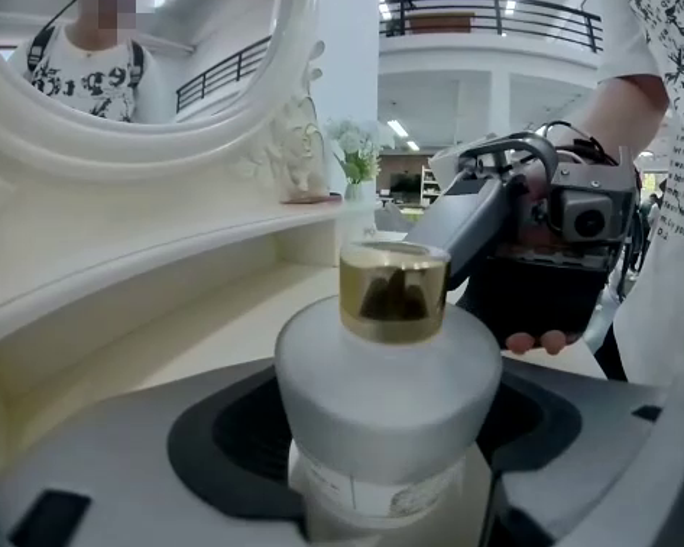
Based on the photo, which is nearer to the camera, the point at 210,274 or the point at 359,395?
the point at 359,395

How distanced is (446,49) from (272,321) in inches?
138.40

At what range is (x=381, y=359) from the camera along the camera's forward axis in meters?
0.07

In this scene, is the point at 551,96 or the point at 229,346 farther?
the point at 551,96

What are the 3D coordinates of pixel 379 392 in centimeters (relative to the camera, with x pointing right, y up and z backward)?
(1.1, -3.8, -6.6)

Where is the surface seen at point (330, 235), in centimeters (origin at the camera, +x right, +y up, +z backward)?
(-1.8, 5.5, -31.5)

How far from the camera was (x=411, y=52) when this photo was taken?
1.94 m

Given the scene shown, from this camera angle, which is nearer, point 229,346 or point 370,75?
point 229,346

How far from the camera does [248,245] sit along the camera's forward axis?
0.30 metres

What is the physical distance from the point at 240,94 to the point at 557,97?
400.5 centimetres

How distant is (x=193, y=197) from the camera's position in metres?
0.22

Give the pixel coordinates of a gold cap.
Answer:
[392,293]

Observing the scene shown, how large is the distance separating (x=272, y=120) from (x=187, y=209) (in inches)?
7.09

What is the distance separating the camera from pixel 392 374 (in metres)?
0.07

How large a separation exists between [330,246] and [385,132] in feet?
1.00

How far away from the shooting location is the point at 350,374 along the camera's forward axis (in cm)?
7.1

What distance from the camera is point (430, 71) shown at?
1.98m

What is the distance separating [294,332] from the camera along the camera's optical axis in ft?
0.31
